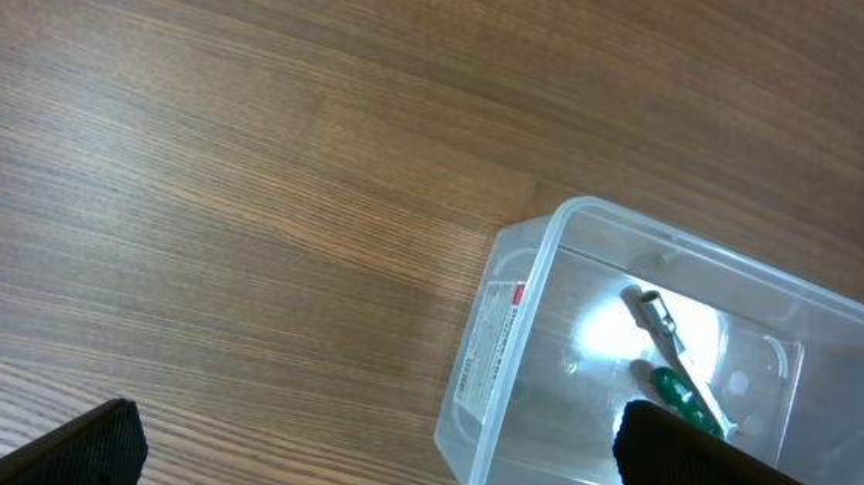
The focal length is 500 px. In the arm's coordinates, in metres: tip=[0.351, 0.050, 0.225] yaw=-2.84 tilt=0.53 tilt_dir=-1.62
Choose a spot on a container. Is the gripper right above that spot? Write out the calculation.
Container: pixel (560, 354)
Where the gripper would land: (311, 311)
Offset right in the picture ≈ 0.181 m
Offset up in the picture ≈ -0.034 m
Picture right, in the arm's axes = (cos(yaw), sin(yaw)) = (cos(-2.84), sin(-2.84)) = (-0.955, -0.297)
Picture up, in the arm's axes = (-sin(yaw), cos(yaw)) = (0.297, -0.955)
Move = offset right × picture right + offset up × picture up = 0.181 × (-0.955, -0.297) + (-0.034) × (0.297, -0.955) = (-0.183, -0.021) m
New position = tip + move = (0.351, 0.050) + (-0.183, -0.021) = (0.168, 0.029) m
Length of the move = √((-0.183)² + (-0.021)²) = 0.184 m
Lined up (within 0.02 m)? 0.184 ≥ 0.02, so no
